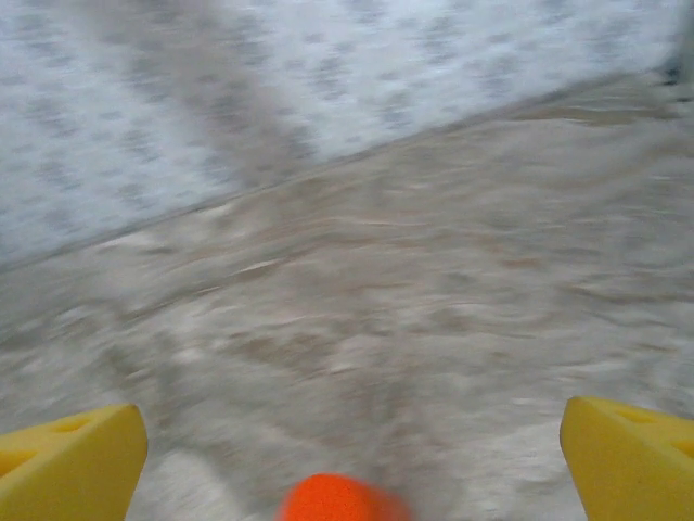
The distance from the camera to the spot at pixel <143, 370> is 44 centimetres.
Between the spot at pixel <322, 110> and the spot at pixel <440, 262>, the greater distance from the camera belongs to the spot at pixel <322, 110>.
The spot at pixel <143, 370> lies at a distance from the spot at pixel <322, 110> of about 34 centimetres.
